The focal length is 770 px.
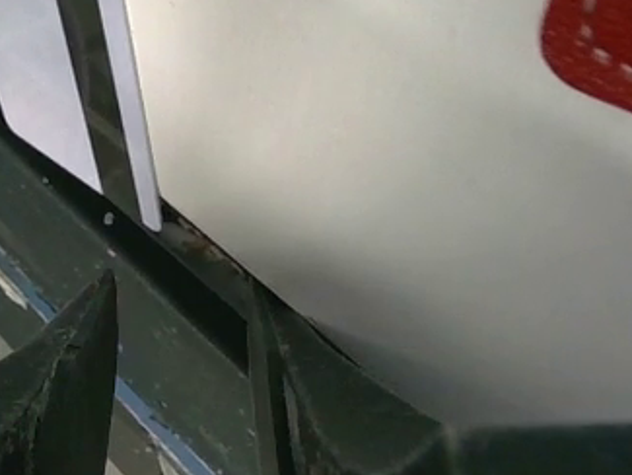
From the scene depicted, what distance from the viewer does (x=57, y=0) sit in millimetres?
120

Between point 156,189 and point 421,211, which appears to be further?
point 156,189

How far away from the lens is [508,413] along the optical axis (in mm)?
102

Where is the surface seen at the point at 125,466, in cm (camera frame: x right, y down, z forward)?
(-6.2, 7.4, 24.5)

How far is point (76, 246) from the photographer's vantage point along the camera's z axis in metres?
0.180

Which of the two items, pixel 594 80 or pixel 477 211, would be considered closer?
pixel 594 80

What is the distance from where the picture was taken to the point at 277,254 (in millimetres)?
119

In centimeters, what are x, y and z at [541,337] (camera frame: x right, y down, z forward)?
(2.5, 1.1, 9.0)

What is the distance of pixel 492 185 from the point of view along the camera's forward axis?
8.2 cm

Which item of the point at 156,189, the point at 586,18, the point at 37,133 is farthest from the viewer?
the point at 37,133

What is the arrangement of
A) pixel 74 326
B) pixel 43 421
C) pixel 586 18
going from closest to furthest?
pixel 586 18 < pixel 43 421 < pixel 74 326

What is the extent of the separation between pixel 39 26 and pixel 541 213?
9.4 centimetres

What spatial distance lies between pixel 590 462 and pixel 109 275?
0.131m

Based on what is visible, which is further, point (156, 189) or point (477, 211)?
point (156, 189)

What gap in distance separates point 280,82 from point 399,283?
3.0cm

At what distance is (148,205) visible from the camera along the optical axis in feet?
0.456

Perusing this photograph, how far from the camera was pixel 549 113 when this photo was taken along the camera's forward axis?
7.3cm

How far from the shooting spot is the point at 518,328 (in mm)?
92

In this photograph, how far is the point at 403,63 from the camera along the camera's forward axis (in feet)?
0.264

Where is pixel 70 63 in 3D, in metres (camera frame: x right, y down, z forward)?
(-0.043, -0.031, 0.129)

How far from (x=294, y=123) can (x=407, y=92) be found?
20 millimetres
